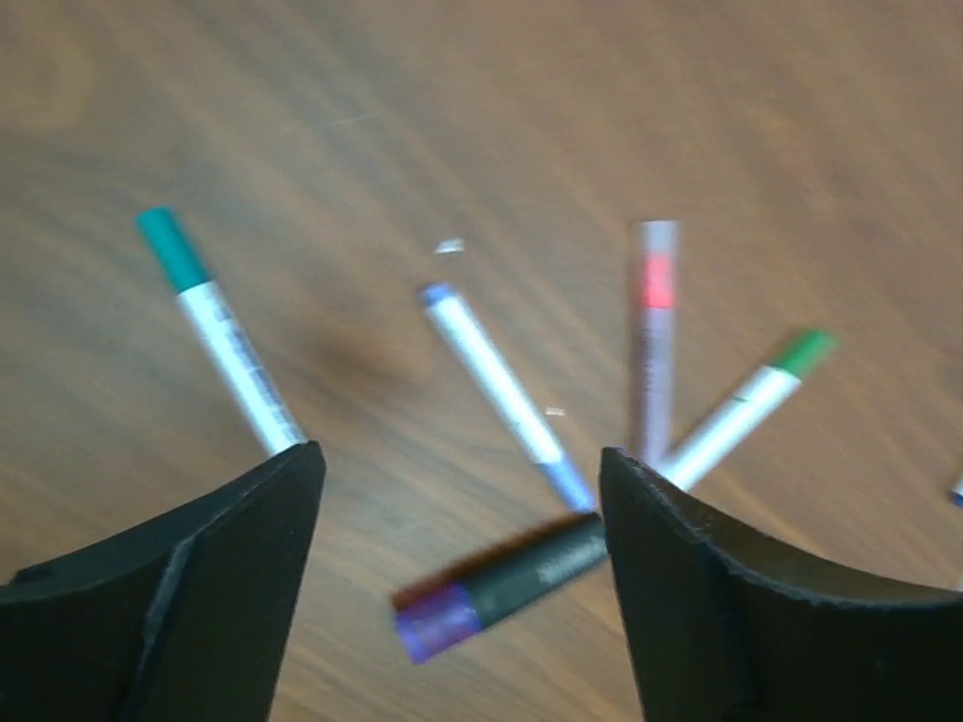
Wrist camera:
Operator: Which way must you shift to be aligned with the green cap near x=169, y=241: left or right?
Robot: To grasp the green cap near x=169, y=241, the jaws have to slide left.
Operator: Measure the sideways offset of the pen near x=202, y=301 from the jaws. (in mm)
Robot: The lateral offset of the pen near x=202, y=301 from the gripper fingertips is 101 millimetres left.
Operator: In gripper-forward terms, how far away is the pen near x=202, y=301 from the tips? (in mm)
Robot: Looking down the gripper's axis, the fingertips are behind the pen near x=202, y=301 by 86 millimetres.
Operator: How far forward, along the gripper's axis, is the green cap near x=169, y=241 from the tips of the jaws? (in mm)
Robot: The remaining forward travel before the fingers are even with the green cap near x=169, y=241 is 99 millimetres.
